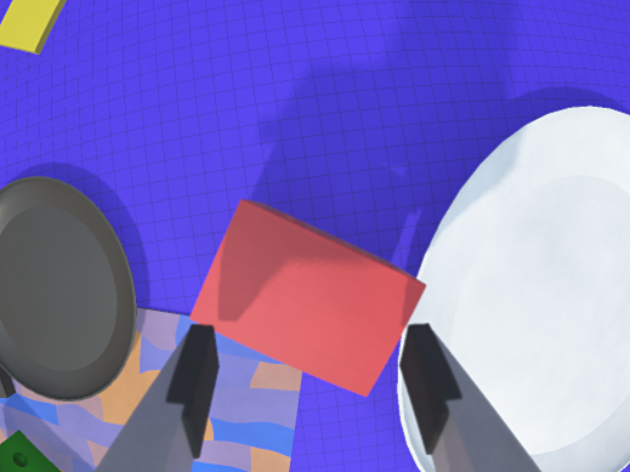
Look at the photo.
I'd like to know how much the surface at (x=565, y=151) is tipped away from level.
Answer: 29°
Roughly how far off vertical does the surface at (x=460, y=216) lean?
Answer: 51°
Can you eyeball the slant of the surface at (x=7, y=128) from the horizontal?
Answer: 0°
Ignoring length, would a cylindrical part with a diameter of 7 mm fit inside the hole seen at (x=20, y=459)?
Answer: Yes
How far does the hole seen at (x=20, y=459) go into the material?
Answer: 11 mm
